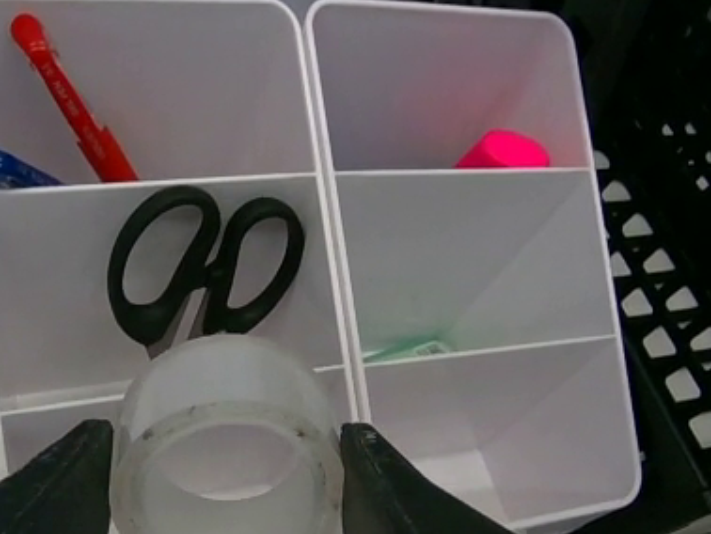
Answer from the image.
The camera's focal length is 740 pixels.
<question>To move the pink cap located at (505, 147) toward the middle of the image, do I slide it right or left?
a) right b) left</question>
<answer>b) left</answer>
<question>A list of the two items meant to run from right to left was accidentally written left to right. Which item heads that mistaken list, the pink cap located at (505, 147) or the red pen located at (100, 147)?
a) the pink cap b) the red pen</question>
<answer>b) the red pen</answer>
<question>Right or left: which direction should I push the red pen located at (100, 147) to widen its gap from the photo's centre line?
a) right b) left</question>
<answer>b) left</answer>
